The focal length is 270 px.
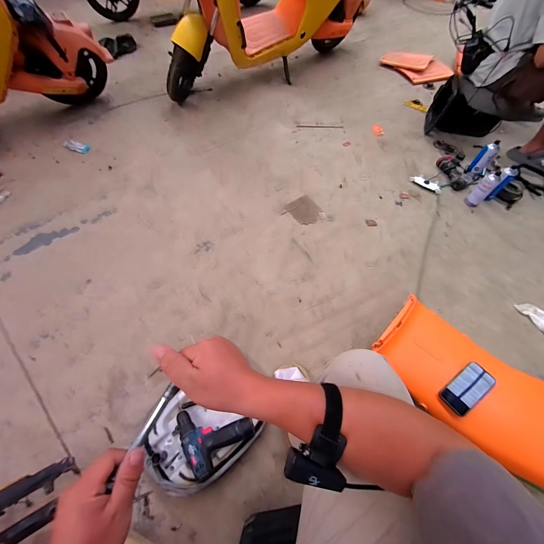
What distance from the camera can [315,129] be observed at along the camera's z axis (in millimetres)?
1466

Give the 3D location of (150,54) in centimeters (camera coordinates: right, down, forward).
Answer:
(-84.6, -150.9, 186.4)

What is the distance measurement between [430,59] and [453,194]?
987 millimetres

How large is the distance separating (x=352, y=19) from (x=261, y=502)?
2.46 m

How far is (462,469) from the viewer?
256mm

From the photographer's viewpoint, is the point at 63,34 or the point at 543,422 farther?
the point at 63,34

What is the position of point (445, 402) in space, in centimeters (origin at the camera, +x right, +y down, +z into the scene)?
(51.7, 38.9, 79.8)

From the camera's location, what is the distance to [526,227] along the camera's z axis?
118.0 cm

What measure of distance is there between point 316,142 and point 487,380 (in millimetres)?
1242

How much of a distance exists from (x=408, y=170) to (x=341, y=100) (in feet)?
2.04

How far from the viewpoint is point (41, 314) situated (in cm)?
95.6

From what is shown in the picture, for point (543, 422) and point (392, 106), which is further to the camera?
point (392, 106)

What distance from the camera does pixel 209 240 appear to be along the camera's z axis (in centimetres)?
111.7

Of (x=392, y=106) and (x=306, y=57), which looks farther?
(x=306, y=57)

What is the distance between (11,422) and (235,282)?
0.78 metres

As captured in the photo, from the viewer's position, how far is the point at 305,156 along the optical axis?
1.36 metres

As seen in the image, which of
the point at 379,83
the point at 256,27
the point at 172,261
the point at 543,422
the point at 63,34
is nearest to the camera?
the point at 543,422

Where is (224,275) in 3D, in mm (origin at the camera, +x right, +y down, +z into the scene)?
(-183, 14, 1028)

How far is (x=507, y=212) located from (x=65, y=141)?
7.213ft

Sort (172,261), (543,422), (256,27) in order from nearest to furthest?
(543,422), (172,261), (256,27)

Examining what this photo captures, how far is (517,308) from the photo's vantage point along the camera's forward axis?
1.01 m

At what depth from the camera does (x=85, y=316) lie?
0.96 m

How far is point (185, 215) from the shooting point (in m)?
1.16
